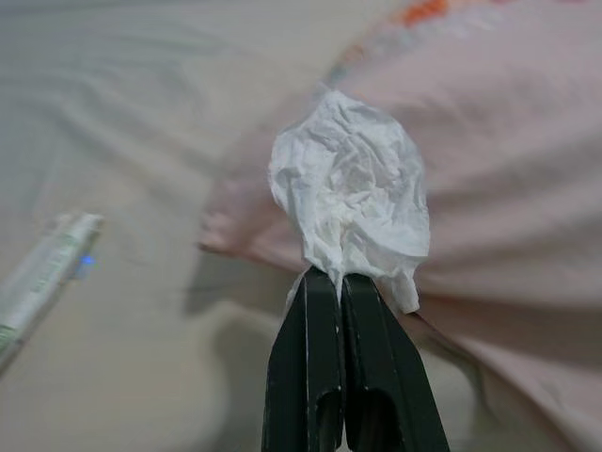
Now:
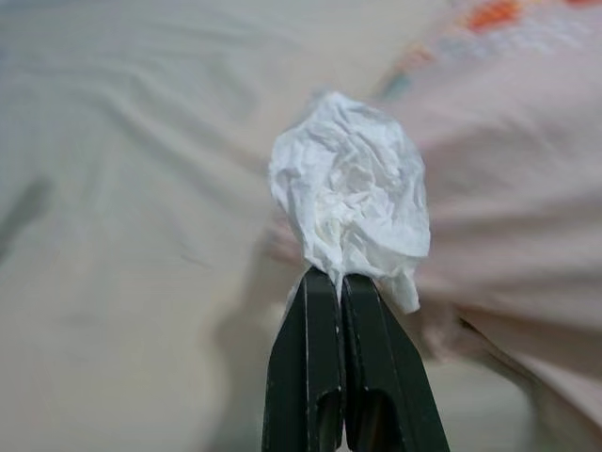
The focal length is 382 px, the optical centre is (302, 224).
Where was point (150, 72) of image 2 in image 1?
[100, 80]
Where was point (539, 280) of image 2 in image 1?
[470, 258]
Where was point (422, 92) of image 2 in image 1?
[352, 79]
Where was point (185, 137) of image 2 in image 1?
[133, 143]
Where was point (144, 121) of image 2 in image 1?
[91, 128]
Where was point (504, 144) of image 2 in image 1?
[428, 124]
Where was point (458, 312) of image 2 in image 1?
hidden
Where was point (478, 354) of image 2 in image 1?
[423, 342]
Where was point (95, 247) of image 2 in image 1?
[31, 256]
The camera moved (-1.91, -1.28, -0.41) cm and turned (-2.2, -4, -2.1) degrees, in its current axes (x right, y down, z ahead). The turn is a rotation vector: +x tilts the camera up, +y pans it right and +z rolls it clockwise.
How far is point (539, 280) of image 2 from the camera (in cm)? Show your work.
Match in image 1: (470, 258)
Lens distortion: small
Corrected for the turn = (470, 258) rotated by (2.2, 4, 2.1) degrees = (501, 251)
Parallax in x = 501 - 539 = -38 px
Pixels from centre = 501 - 302 = 199 px
Depth = (focal length × move right - pixels from centre × move ahead) / parallax = (382 × (-1.91) - 199 × (-0.41)) / (-38) = (-729.62 - (-81.59)) / (-38) = -648.03 / (-38) = 17.1 cm
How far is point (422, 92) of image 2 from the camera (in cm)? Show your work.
Match in image 1: (352, 79)
Lens distortion: small
Corrected for the turn = (352, 79) rotated by (2.2, 4, 2.1) degrees = (386, 63)
Parallax in x = 386 - 422 = -36 px
Pixels from centre = 386 - 302 = 84 px
Depth = (focal length × move right - pixels from centre × move ahead) / parallax = (382 × (-1.91) - 84 × (-0.41)) / (-36) = (-729.62 - (-34.44)) / (-36) = -695.18 / (-36) = 19.3 cm
